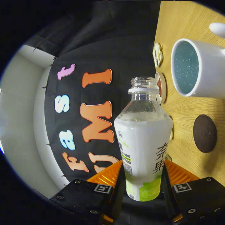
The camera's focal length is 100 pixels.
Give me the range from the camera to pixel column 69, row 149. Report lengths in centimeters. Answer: 94.0 centimeters
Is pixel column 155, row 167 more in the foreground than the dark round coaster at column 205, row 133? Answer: Yes
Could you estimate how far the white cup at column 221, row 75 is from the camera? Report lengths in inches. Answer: 1.7 inches
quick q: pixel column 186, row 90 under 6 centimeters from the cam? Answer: No
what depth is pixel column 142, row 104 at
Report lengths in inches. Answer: 3.6 inches
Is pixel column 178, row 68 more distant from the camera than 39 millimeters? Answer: Yes
